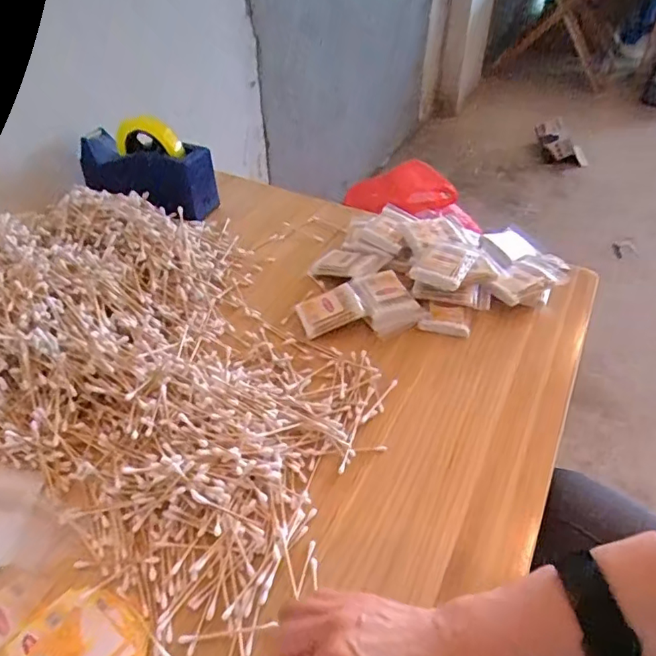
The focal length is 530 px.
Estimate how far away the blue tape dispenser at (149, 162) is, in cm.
81.1
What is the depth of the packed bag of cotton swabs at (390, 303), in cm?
65.6
